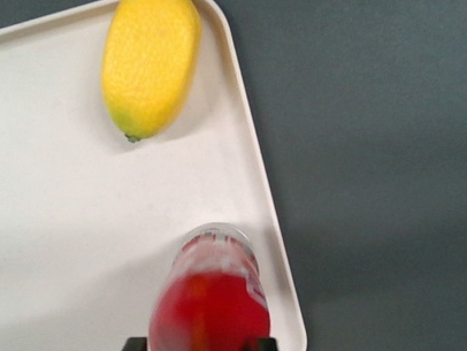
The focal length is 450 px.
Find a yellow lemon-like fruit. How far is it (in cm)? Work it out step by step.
Location: (151, 52)
Endpoints: (104, 52), (194, 68)
Apparent span = sqrt((194 - 104)^2 + (68 - 52)^2) = 91 px
Actual span ≈ 4.5 cm
Depth = focal length * actual span / apparent span = 450 * 4.5 / 91 = 22.3 cm
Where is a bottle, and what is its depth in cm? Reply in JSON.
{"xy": [212, 306], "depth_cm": 15.8}
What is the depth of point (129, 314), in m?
0.299
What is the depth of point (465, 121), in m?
0.282
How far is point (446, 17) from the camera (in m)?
0.270
